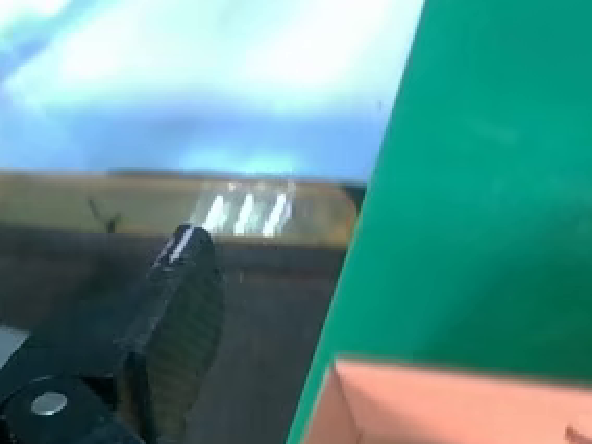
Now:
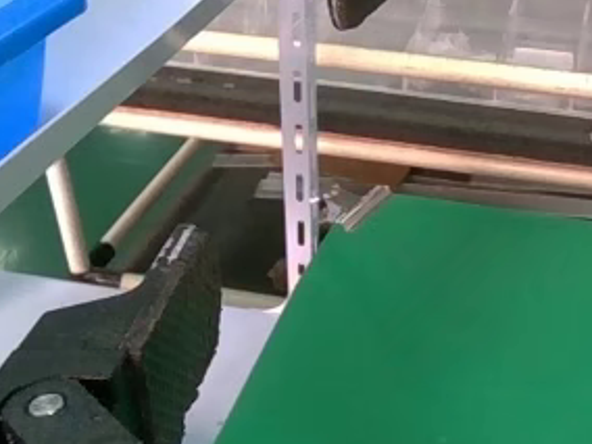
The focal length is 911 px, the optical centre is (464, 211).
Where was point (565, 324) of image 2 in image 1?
out of view
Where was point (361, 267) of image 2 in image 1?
out of view
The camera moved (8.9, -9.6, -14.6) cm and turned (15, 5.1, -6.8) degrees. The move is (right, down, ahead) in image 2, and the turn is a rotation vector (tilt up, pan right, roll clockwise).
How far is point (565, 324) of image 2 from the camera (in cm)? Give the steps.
Same point in image 1: out of view, so can't triangulate
Estimated depth ≈ 69.6 cm
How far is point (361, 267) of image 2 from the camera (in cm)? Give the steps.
Same point in image 1: out of view, so can't triangulate
Estimated depth ≈ 74.2 cm
